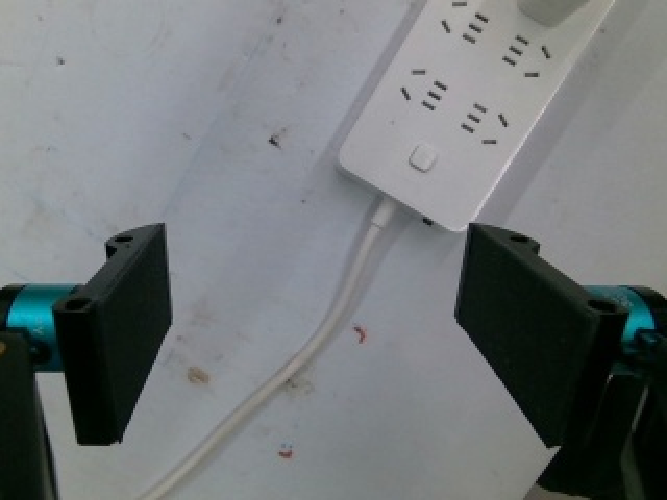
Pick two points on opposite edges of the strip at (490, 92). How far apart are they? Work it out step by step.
Actual span ≈ 8.4 cm
Opposite edges: (407, 40), (536, 121)
Span in the image = √((536 - 407)² + (121 - 40)²) = 152 px
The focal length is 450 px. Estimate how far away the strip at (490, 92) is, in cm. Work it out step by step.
Depth = focal length × actual span / span in the image = 450 × 8.4 / 152 = 24.9 cm
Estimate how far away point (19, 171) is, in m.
0.310
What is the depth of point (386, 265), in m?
0.287
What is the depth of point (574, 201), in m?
0.273
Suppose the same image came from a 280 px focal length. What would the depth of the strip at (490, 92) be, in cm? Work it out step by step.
Depth = focal length × actual span / span in the image = 280 × 8.4 / 152 = 15.5 cm
